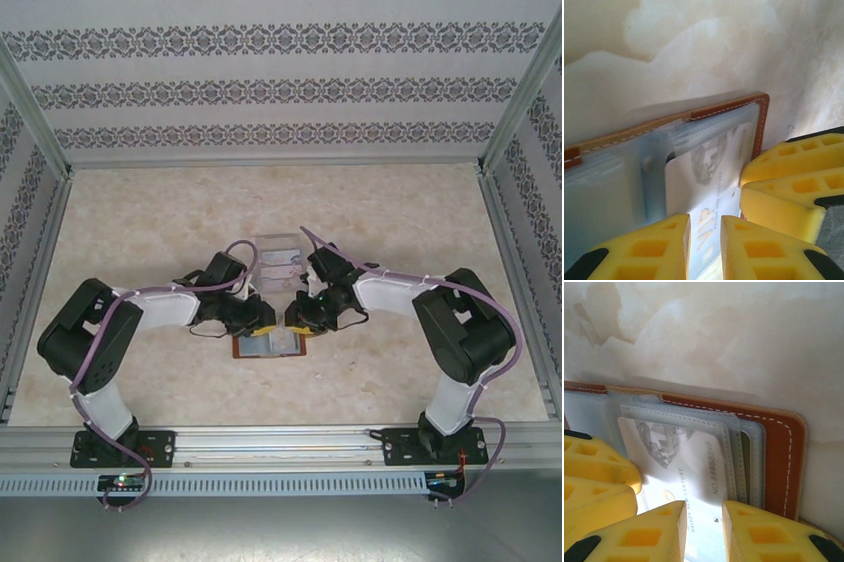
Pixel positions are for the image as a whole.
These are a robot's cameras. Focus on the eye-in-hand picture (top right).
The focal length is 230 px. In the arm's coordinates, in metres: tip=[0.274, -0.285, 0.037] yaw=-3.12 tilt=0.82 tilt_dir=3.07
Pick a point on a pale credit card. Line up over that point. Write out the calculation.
Pale credit card: pixel (708, 169)
Spot straight below the gripper: (690, 213)
Gap right in the image ≈ 0.011 m
Gap up in the image ≈ 0.018 m
Image right, in the arm's axes = (cos(yaw), sin(yaw)) = (cos(-3.12), sin(-3.12)) = (-1.000, -0.022)
Image up, in the arm's axes = (-sin(yaw), cos(yaw)) = (0.022, -1.000)
Move = gap right × image right + gap up × image up = 0.011 × (-1.000, -0.022) + 0.018 × (0.022, -1.000) = (-0.011, -0.018) m
New position = tip + move = (0.274, -0.285) + (-0.011, -0.018) = (0.263, -0.303) m
Length of the move = √((-0.011)² + (-0.018)²) = 0.021 m
Lined up before the move (within 0.02 m)? 0.021 ≥ 0.02, so no
